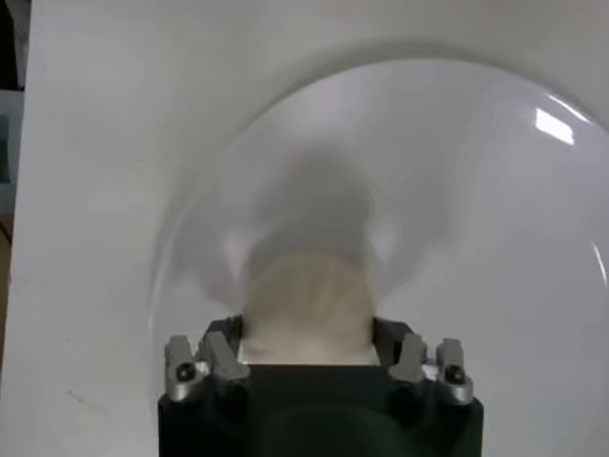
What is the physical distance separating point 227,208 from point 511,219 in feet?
0.568

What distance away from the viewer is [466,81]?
23.5 centimetres

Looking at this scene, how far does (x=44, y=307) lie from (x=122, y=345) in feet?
0.169

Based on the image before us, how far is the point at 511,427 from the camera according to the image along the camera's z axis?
25.7cm

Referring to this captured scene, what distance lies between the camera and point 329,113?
230mm

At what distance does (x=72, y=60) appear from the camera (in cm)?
23.8

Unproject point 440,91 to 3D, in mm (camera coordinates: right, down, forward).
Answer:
(78, -79, 236)

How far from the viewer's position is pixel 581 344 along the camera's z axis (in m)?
0.260

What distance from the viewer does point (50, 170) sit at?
236 millimetres

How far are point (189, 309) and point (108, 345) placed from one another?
0.060m

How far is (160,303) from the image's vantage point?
0.709 feet

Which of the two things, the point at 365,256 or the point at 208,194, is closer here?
the point at 208,194

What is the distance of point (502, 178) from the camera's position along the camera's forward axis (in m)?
0.252

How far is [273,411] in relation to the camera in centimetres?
13.7

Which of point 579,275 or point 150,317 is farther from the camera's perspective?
point 579,275

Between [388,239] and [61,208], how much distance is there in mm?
197

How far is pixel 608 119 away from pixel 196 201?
0.267 m

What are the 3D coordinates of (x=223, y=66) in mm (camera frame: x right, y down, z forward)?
(-50, -99, 247)

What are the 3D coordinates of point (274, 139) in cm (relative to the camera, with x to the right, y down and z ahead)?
(-1.7, -4.9, 22.6)

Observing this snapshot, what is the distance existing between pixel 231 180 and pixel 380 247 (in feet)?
0.318
